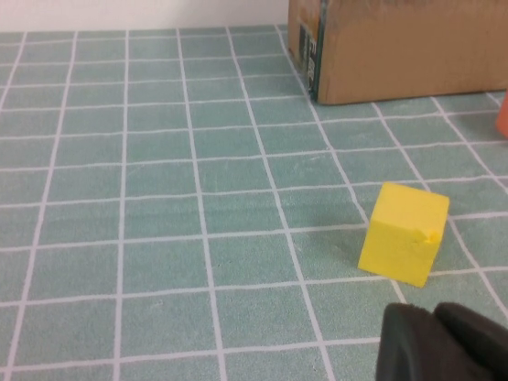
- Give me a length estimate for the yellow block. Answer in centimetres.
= 4.8
